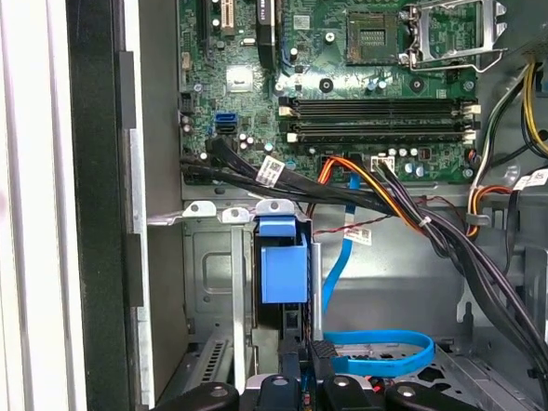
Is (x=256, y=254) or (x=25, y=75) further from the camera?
(x=25, y=75)

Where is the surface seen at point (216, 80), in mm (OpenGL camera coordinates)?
(-47, 103, -306)

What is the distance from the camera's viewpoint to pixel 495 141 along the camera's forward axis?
0.314 meters

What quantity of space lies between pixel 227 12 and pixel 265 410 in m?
0.287

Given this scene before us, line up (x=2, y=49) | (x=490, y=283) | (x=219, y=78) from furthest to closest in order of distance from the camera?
(x=2, y=49) → (x=219, y=78) → (x=490, y=283)

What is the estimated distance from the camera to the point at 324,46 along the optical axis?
1.001ft

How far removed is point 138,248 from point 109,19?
0.094 meters

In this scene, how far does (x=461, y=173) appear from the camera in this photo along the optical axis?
1.010 feet

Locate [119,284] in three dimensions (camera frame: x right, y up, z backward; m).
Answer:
(-0.064, -0.033, -0.154)

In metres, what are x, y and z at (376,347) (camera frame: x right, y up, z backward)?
(0.092, -0.127, -0.325)

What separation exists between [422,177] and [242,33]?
190 mm

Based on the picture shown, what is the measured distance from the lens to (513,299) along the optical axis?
0.216 metres

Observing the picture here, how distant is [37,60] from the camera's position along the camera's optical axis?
32.7cm

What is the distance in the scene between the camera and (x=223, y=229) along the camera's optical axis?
32.3 centimetres

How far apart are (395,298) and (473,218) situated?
97mm

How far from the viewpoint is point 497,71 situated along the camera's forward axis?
0.311 metres

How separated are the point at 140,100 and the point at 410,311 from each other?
0.938 feet

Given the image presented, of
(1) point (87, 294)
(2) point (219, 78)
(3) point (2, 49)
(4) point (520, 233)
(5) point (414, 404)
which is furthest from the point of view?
(3) point (2, 49)

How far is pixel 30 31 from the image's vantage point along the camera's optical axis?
0.326 m

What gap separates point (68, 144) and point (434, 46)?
0.325 m

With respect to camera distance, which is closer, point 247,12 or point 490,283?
point 490,283

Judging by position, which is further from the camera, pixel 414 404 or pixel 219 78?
pixel 219 78

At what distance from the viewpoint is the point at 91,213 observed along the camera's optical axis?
0.152 meters
